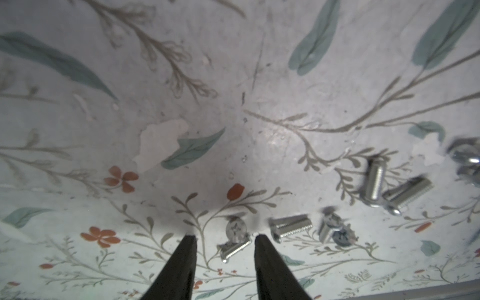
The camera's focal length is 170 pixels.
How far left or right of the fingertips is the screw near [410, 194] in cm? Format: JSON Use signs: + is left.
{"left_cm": -10.1}
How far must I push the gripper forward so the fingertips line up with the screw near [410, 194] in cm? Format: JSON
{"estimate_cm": 1.1}
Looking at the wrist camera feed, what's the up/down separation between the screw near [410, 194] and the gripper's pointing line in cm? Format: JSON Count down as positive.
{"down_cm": -2.5}
